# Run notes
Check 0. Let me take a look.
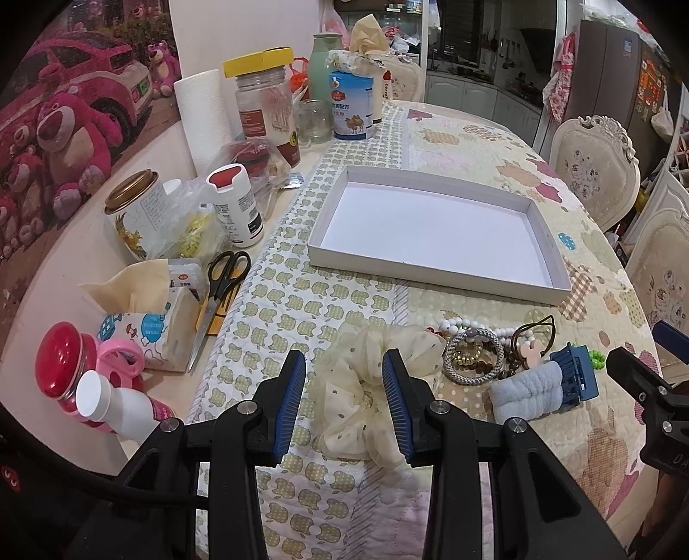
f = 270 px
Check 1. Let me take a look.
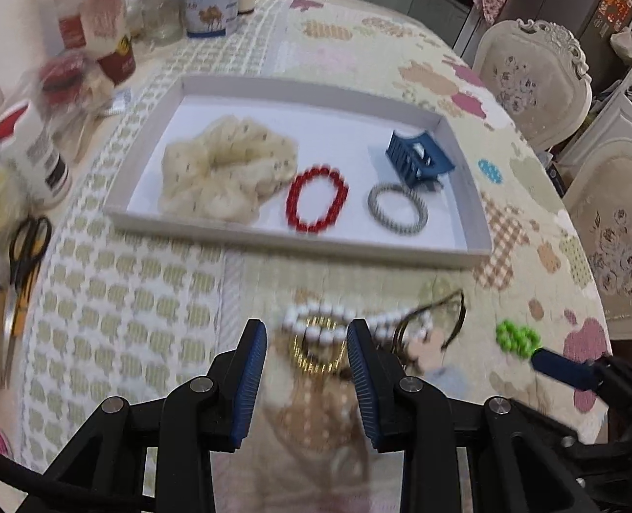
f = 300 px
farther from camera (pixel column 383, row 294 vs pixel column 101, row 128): pixel column 101, row 128
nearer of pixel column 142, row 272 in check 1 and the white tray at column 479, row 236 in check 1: pixel column 142, row 272 in check 1
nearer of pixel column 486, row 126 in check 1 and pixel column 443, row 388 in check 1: pixel column 443, row 388 in check 1
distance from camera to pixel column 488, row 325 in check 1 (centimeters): 24
